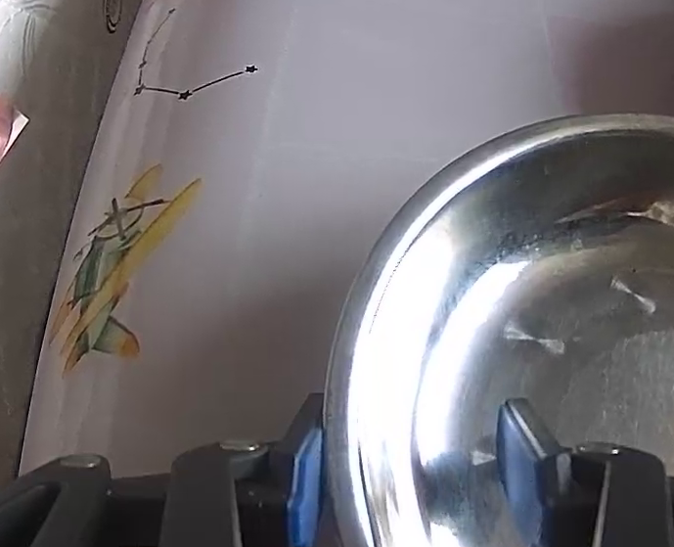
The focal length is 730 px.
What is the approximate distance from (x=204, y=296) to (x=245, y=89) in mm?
86

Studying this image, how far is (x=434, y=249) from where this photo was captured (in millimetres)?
168

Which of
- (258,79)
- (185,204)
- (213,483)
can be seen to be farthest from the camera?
(258,79)

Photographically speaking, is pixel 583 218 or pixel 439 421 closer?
pixel 439 421

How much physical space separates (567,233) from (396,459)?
3.14 inches

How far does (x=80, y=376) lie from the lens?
192mm

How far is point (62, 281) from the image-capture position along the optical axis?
0.233 m

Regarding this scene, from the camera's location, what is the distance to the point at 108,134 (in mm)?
262

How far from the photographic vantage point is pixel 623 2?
0.303 m

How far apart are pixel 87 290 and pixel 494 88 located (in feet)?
0.521

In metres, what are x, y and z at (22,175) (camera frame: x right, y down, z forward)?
(-0.168, -0.050, 0.359)

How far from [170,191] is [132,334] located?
0.168 ft

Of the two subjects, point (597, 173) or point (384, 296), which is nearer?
point (384, 296)

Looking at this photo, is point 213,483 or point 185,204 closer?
point 213,483

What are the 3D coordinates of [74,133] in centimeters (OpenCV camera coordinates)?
(-16.7, -8.6, 43.4)

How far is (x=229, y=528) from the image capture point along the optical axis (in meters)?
0.081

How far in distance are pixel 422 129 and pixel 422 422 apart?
115 millimetres

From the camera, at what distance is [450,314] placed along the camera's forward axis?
0.175 m

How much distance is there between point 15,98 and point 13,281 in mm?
93

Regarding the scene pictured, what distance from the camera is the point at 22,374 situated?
363 millimetres

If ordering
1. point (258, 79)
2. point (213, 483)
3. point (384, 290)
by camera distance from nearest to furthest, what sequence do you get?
point (213, 483) < point (384, 290) < point (258, 79)

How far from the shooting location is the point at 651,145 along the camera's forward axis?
18.1cm

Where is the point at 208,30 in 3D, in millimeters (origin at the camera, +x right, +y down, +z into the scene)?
(-52, -95, 275)
